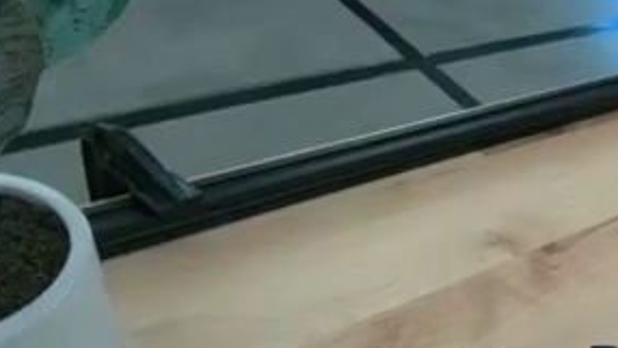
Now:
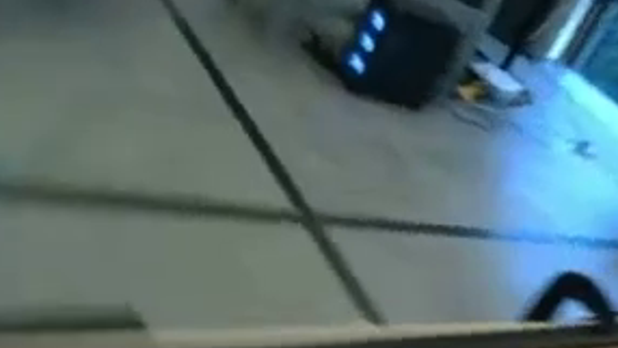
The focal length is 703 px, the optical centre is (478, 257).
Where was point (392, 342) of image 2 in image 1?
[569, 95]
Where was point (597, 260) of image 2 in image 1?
out of view
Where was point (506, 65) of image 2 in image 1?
out of view
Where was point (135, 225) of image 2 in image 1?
[268, 113]
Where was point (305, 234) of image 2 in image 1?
[424, 78]
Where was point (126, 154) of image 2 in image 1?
[235, 50]
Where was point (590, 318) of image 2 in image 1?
out of view
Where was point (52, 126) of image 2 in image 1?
[163, 44]
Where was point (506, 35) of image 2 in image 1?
out of view
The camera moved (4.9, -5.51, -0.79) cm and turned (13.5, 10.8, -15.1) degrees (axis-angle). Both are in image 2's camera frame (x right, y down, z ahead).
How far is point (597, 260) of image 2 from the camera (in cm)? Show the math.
Same point in image 1: out of view, so can't triangulate
Depth by eye ≈ 340.7 cm
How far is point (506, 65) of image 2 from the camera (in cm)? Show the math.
Same point in image 1: out of view, so can't triangulate
Depth by eye ≈ 491.8 cm
